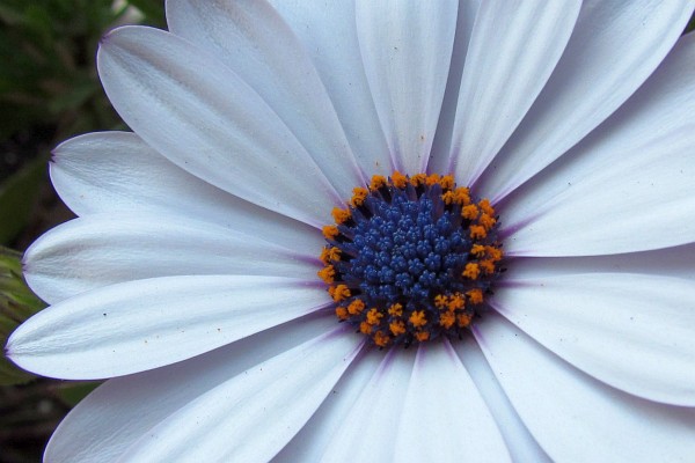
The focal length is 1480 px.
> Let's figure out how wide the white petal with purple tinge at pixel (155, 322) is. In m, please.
0.007 m
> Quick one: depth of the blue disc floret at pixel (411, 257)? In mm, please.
127 mm
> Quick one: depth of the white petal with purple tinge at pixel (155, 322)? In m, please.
0.120 m
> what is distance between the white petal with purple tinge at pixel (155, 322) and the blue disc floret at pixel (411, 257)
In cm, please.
2.3 cm
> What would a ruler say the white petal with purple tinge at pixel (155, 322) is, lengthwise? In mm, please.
26 mm
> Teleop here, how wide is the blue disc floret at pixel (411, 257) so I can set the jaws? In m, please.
0.015 m
